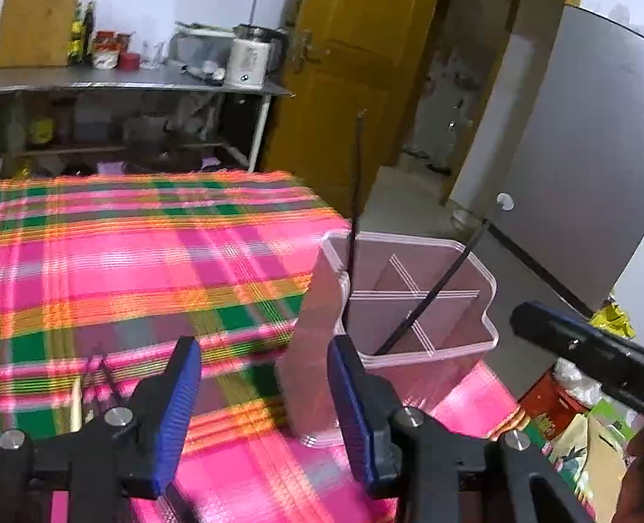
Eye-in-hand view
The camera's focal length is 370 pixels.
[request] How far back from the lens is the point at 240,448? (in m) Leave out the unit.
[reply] 0.252
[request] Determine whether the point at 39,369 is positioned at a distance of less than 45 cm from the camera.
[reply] Yes.
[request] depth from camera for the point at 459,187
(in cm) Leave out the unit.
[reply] 294.5
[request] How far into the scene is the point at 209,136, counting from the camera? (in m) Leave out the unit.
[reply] 1.570
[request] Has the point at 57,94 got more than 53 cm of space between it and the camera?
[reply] Yes.
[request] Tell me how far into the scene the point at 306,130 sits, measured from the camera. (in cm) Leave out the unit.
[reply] 162.4
